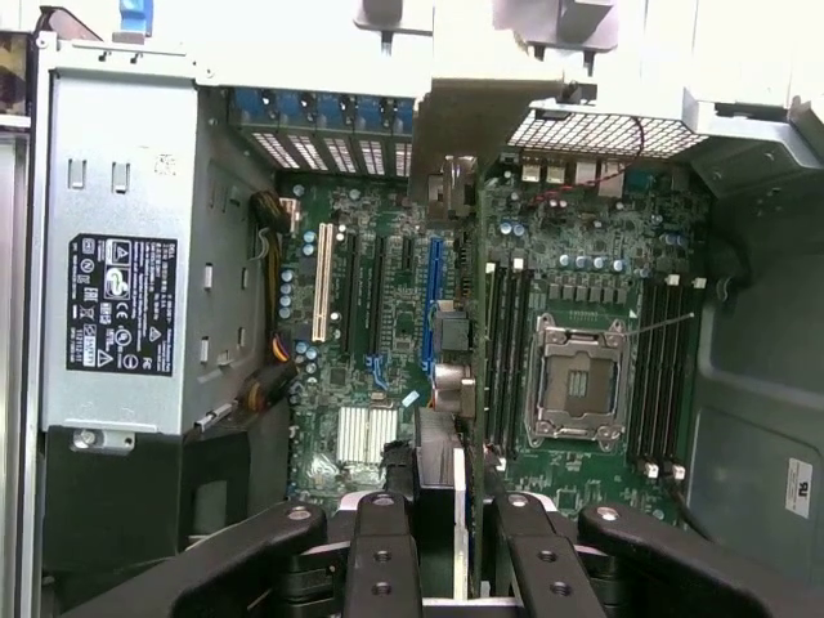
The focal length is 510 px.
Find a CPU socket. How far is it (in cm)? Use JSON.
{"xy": [580, 367], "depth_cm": 38.4}
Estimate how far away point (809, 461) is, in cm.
27.9
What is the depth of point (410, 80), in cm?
22.9
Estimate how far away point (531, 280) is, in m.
0.378
